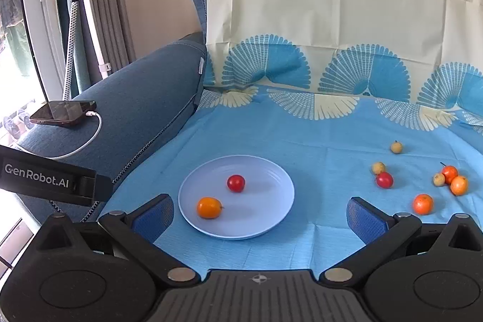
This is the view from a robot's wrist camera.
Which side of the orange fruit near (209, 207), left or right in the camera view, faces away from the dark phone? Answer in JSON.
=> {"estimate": "right"}
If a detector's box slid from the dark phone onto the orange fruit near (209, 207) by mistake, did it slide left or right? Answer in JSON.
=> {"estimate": "right"}
